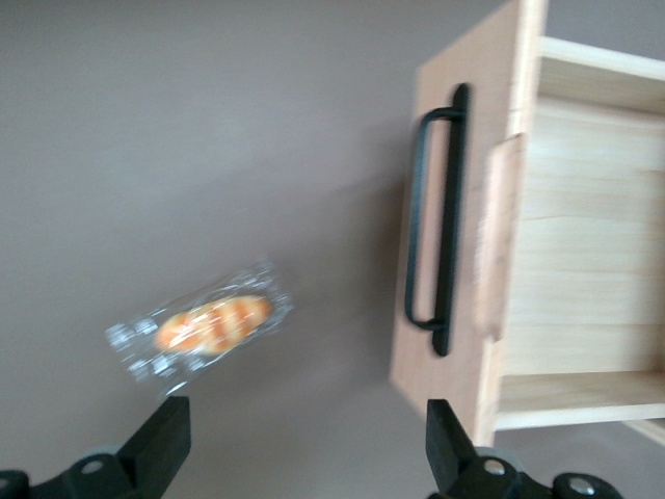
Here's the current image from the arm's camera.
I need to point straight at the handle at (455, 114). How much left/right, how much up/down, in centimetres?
Right 10.0 centimetres, then up 13.1 centimetres
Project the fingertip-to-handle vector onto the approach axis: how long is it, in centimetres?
Approximately 15.2 centimetres
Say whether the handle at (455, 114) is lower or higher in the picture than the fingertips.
Higher
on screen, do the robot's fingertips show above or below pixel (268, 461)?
Above
